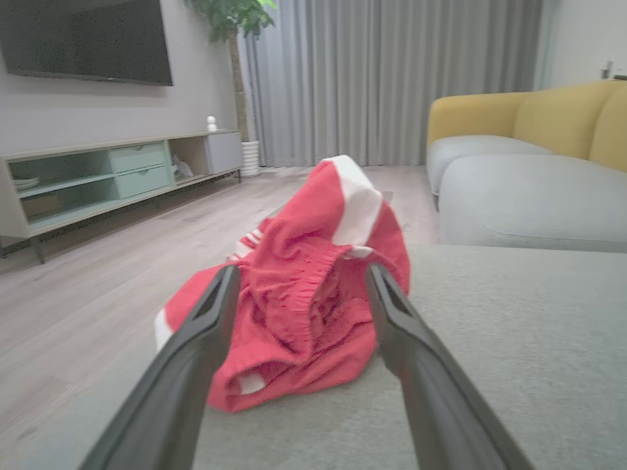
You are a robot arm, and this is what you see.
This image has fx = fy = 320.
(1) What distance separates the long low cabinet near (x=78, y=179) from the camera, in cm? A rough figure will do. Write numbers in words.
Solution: One hundred seventy-one centimetres
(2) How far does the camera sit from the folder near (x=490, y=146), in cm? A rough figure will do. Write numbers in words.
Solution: Not in frame
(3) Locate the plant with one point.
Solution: (x=232, y=19)
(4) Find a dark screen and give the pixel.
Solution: (x=78, y=39)
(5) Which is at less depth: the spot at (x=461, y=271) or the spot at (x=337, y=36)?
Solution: The spot at (x=461, y=271)
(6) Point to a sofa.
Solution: (x=535, y=195)
